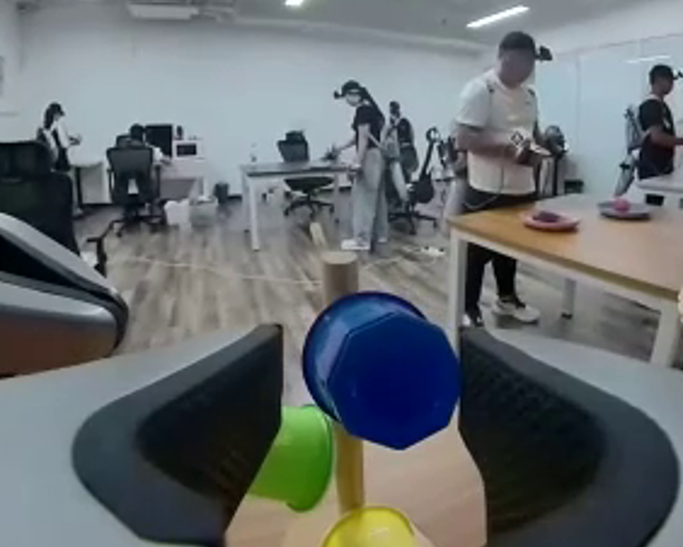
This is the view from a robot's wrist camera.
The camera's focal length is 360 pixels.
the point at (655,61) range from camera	310 cm
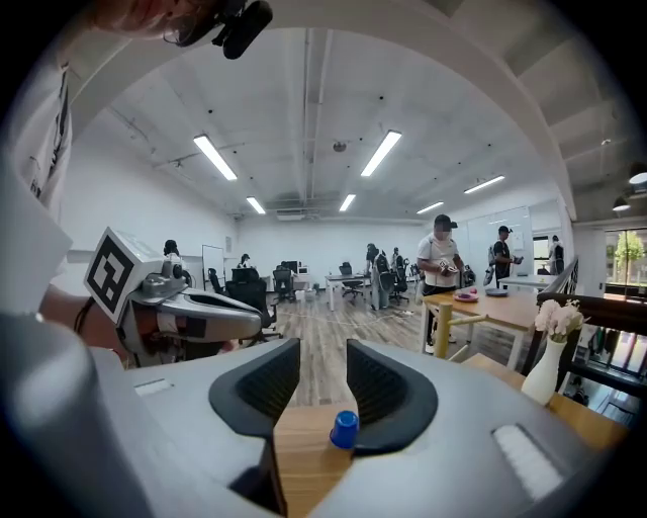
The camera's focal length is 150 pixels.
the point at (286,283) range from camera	440 cm
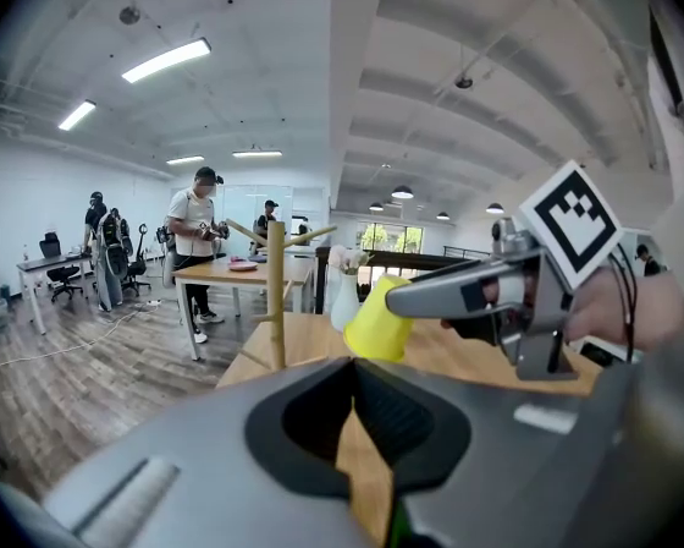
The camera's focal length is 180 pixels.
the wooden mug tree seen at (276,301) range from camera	23 cm
